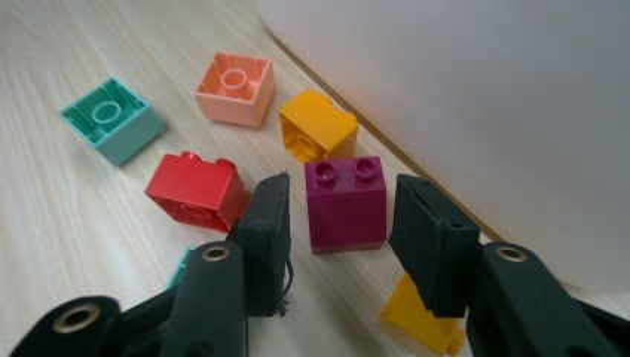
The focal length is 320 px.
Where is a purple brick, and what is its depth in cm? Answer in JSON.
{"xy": [345, 201], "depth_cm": 12.2}
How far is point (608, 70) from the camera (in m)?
0.068
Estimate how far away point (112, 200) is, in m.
0.157
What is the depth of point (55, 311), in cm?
5.5
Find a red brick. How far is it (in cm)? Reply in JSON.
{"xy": [193, 188], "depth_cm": 12.5}
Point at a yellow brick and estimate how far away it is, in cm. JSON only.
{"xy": [419, 319], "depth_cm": 10.2}
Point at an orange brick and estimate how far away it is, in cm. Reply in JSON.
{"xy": [320, 125], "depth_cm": 13.9}
